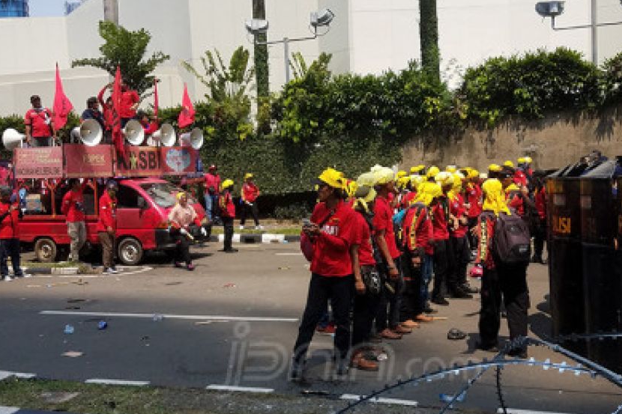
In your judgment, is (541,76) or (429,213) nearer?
(429,213)

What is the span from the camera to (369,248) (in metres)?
7.90

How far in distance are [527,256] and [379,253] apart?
1.72m

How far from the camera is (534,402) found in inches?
250

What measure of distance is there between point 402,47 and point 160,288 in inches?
771

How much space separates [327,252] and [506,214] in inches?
74.8

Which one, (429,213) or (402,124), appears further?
(402,124)

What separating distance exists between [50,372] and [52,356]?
72 centimetres

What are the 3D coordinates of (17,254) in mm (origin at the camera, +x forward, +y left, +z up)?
(15284, 5533, -912)

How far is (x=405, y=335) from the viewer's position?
9.16m

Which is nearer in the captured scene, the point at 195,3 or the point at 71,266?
the point at 71,266

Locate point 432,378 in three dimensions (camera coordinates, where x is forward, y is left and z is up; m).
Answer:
(3.23, -0.50, -0.71)

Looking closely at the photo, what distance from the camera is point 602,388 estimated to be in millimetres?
6644

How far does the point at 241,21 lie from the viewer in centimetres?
3335

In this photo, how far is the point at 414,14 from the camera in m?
30.5

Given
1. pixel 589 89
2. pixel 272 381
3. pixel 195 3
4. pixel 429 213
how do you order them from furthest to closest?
pixel 195 3, pixel 589 89, pixel 429 213, pixel 272 381

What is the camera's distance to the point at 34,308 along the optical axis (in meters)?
12.0

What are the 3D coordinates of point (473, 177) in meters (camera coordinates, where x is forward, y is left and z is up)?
(13.73, -2.82, 0.51)

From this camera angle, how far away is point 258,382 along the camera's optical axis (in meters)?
7.30

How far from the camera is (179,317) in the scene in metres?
10.7

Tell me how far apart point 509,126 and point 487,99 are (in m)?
0.97

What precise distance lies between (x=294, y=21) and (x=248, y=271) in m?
20.7

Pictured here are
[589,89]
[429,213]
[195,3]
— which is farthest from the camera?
[195,3]
